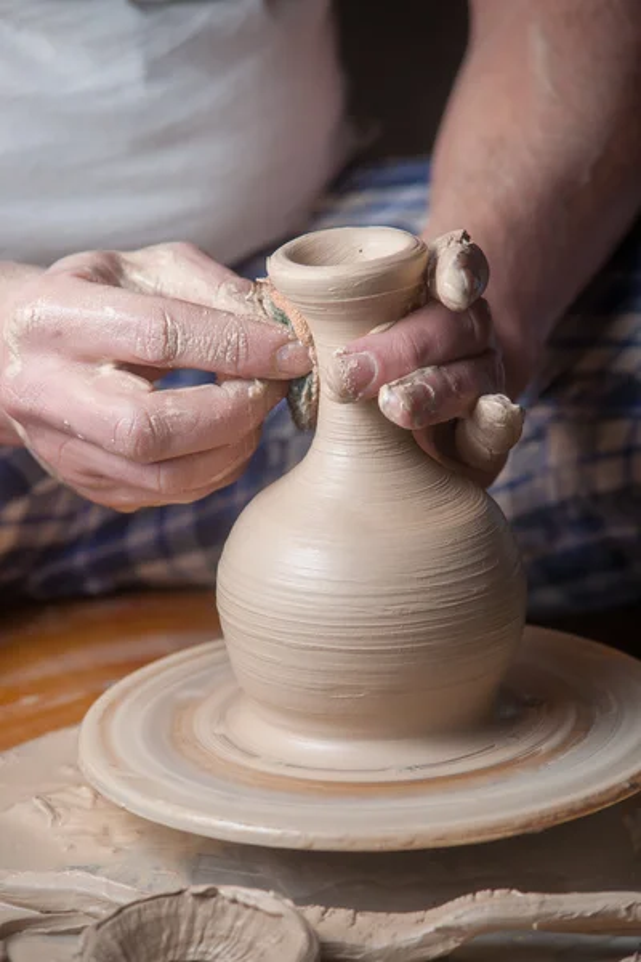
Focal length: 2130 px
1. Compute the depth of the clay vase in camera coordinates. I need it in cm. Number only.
70
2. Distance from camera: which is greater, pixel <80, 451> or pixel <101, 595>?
pixel <101, 595>
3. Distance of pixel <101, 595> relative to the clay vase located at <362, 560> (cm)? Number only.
33
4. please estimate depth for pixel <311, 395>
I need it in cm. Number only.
74
